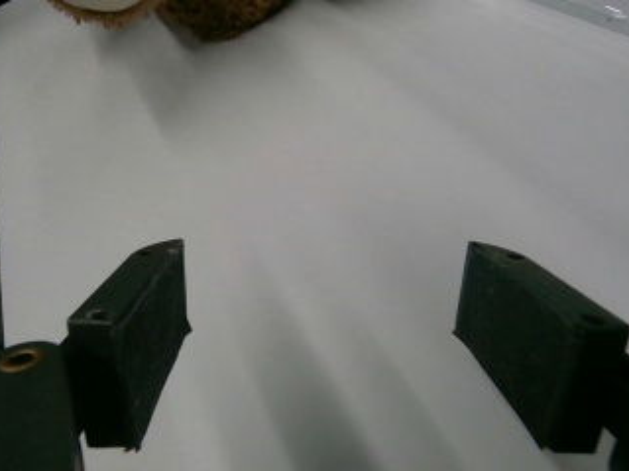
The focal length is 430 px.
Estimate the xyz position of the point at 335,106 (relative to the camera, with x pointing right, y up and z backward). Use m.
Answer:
(0.010, 0.065, -0.216)

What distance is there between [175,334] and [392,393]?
0.070 m

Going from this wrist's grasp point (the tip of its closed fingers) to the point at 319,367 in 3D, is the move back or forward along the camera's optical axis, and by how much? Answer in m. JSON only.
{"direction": "forward", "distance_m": 0.025}

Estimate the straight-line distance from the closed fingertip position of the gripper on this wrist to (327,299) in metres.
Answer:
0.043

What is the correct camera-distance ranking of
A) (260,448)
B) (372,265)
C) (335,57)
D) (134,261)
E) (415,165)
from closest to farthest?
(134,261), (260,448), (372,265), (415,165), (335,57)

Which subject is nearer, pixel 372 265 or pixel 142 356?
pixel 142 356

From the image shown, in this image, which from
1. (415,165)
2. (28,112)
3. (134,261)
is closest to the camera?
(134,261)

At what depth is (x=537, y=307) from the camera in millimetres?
74

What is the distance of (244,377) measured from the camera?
0.140 m

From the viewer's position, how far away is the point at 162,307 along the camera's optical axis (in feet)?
0.274

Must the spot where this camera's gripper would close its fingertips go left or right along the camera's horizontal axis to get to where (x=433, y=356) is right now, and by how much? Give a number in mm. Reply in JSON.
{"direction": "right", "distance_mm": 36}

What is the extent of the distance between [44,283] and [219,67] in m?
0.163

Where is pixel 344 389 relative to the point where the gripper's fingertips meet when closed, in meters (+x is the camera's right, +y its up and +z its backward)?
(0.009, -0.041, -0.020)

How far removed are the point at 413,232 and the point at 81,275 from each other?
0.142 meters

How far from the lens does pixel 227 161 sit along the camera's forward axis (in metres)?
0.208

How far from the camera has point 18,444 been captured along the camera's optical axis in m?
0.047

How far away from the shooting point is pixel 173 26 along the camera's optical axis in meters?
0.313

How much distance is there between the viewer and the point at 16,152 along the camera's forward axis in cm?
25.2

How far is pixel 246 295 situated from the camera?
0.159m

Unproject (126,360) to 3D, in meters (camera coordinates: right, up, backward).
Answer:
(-0.031, -0.020, -0.067)

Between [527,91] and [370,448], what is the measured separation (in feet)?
0.539

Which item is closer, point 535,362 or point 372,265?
point 535,362

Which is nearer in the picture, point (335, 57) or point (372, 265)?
point (372, 265)

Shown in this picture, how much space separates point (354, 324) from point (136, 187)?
0.133 metres

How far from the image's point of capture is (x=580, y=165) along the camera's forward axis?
0.166 metres

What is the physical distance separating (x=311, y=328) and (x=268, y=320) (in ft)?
0.053

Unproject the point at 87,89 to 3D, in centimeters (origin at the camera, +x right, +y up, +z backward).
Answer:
(-15.6, 10.1, -28.2)
